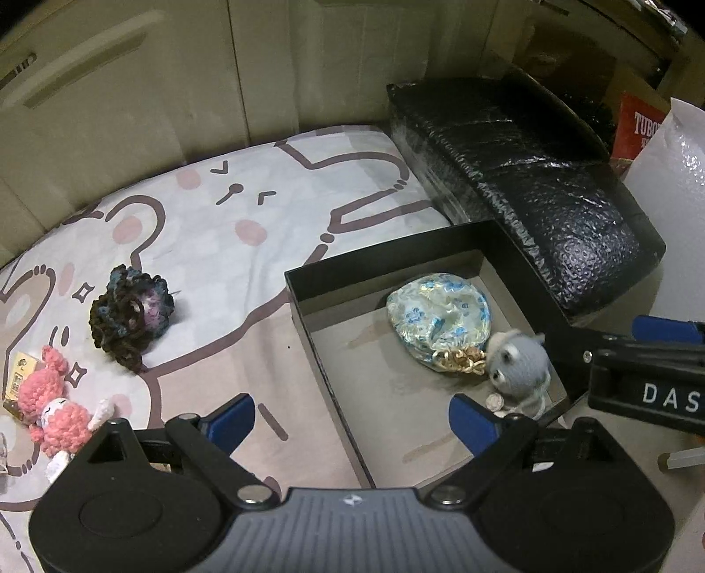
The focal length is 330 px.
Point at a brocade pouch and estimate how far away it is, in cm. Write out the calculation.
Position in the image: (439, 319)
Edge pixels: (388, 319), (491, 325)
Span in the image = √((491 − 388)² + (325 − 319)²) = 103 px
Physical span ≈ 8.9 cm
Depth = focal length × physical span / span in the image = 330 × 8.9 / 103 = 28.5 cm
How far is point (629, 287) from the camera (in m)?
0.258
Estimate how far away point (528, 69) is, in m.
0.371
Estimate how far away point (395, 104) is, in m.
0.347
